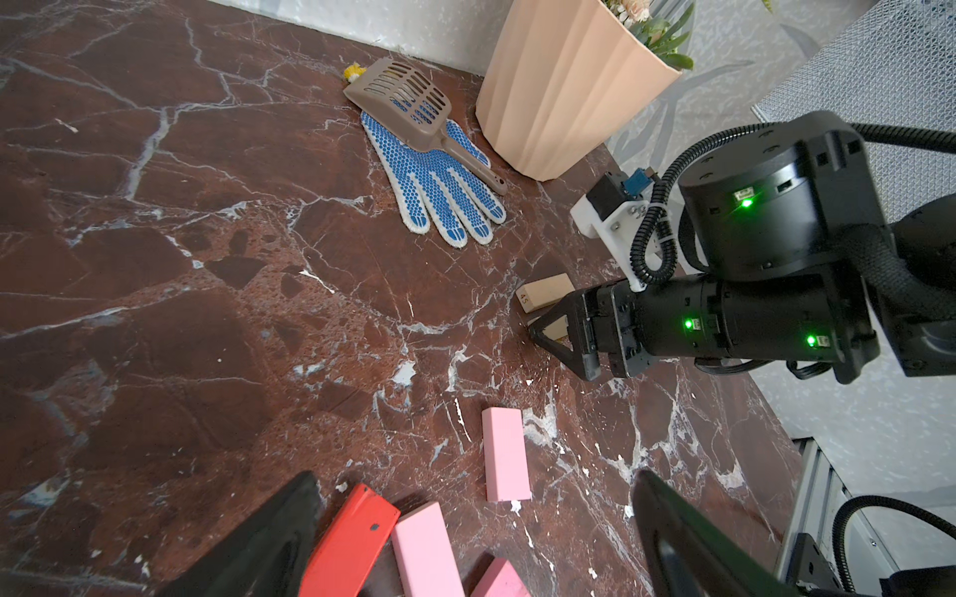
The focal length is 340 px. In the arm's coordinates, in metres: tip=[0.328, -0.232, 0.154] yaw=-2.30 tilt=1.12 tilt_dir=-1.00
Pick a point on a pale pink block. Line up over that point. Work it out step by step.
Pale pink block: at (419, 536)
Going straight down, the gripper lands at: (360, 514)
Gap right in the image ~ 0.037 m
Gap up in the image ~ -0.010 m
Image right, in the arm's axes = (cos(yaw), sin(yaw)) = (cos(-2.30), sin(-2.30)) = (-0.666, -0.746)
Image up, in the arm's axes = (-sin(yaw), cos(yaw)) = (0.746, -0.666)
Move = gap right * image right + gap up * image up = 0.037 * (-0.666, -0.746) + (-0.010) * (0.746, -0.666) = (-0.032, -0.021) m
New position = tip + move = (0.328, -0.232) + (-0.032, -0.021) = (0.296, -0.253) m
Length of the move = sqrt((-0.032)**2 + (-0.021)**2) = 0.038 m
Already lined up (within 0.02 m)? 0.038 >= 0.02, so no
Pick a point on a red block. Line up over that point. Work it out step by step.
Red block: at (343, 558)
Going straight down, the gripper lands at: (360, 514)
Gap right in the image ~ -0.005 m
Gap up in the image ~ -0.019 m
Image right, in the arm's axes = (cos(yaw), sin(yaw)) = (cos(-2.30), sin(-2.30)) = (-0.666, -0.746)
Image up, in the arm's axes = (-sin(yaw), cos(yaw)) = (0.746, -0.666)
Move = gap right * image right + gap up * image up = -0.005 * (-0.666, -0.746) + (-0.019) * (0.746, -0.666) = (-0.011, 0.016) m
New position = tip + move = (0.328, -0.232) + (-0.011, 0.016) = (0.317, -0.216) m
Length of the move = sqrt((-0.011)**2 + 0.016**2) = 0.019 m
Already lined up (within 0.02 m)? 0.019 < 0.02, so yes
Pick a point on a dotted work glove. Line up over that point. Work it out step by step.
Dotted work glove: at (433, 183)
Going straight down, the gripper lands at: (360, 514)
Gap right in the image ~ 0.023 m
Gap up in the image ~ 0.276 m
Image right, in the arm's axes = (cos(yaw), sin(yaw)) = (cos(-2.30), sin(-2.30)) = (-0.666, -0.746)
Image up, in the arm's axes = (-sin(yaw), cos(yaw)) = (0.746, -0.666)
Move = gap right * image right + gap up * image up = 0.023 * (-0.666, -0.746) + 0.276 * (0.746, -0.666) = (0.191, -0.201) m
New position = tip + move = (0.328, -0.232) + (0.191, -0.201) = (0.519, -0.433) m
Length of the move = sqrt(0.191**2 + (-0.201)**2) = 0.277 m
Already lined up (within 0.02 m)? 0.277 >= 0.02, so no
